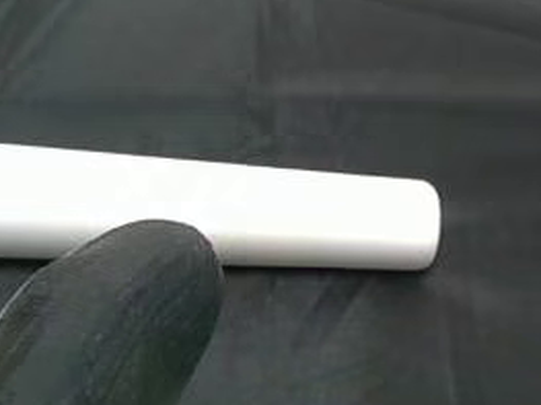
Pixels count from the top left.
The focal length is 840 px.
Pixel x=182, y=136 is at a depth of 264 mm.
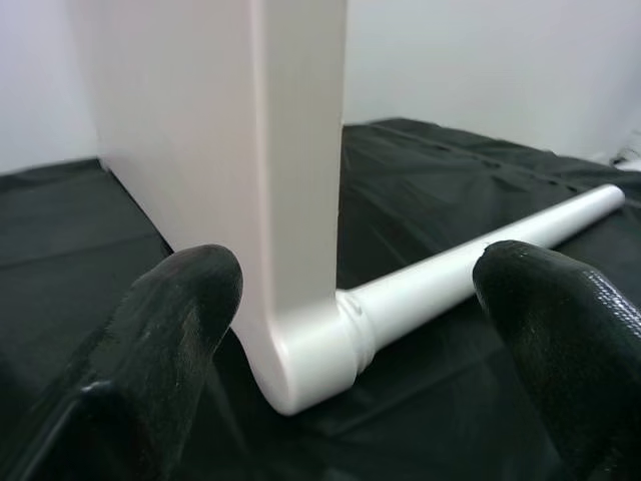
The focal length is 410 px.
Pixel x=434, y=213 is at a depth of 417 mm.
